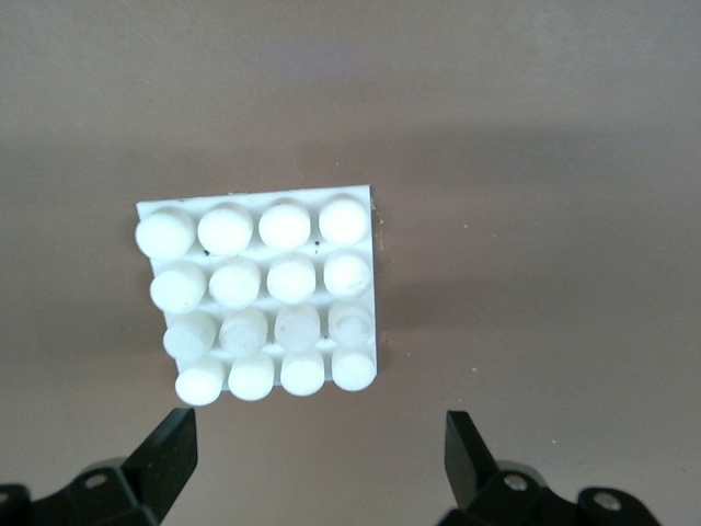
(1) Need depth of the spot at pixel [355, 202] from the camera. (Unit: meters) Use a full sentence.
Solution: Relative to the camera, the spot at pixel [355, 202] sits at a depth of 0.229 meters.
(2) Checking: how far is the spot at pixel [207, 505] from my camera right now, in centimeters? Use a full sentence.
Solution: From the viewpoint of this photo, the spot at pixel [207, 505] is 32.0 centimeters away.
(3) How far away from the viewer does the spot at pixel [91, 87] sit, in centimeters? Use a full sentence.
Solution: The camera is separated from the spot at pixel [91, 87] by 21.0 centimeters.
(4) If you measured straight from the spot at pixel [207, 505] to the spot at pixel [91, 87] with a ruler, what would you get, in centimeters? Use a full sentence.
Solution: Between the spot at pixel [207, 505] and the spot at pixel [91, 87], the distance is 29.4 centimeters.
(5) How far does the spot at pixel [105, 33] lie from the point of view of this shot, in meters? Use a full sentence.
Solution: The spot at pixel [105, 33] lies at roughly 0.202 meters from the camera.
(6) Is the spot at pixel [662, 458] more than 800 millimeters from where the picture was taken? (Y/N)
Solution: N.
